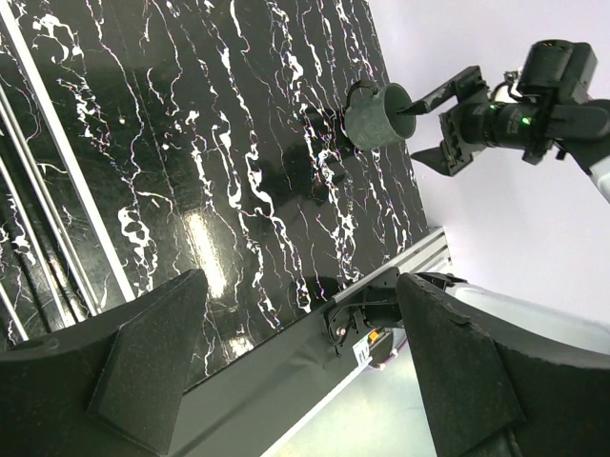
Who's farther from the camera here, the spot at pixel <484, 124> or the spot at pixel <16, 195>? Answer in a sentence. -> Comparing the spot at pixel <16, 195> and the spot at pixel <484, 124>, the more distant object is the spot at pixel <484, 124>.
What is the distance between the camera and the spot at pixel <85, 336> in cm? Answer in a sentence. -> The distance from the camera to the spot at pixel <85, 336> is 7.7 cm.
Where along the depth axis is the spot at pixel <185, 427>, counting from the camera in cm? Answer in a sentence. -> The camera sees the spot at pixel <185, 427> at a depth of 38.5 cm.
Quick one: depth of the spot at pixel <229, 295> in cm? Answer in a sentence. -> The camera sees the spot at pixel <229, 295> at a depth of 44.2 cm.
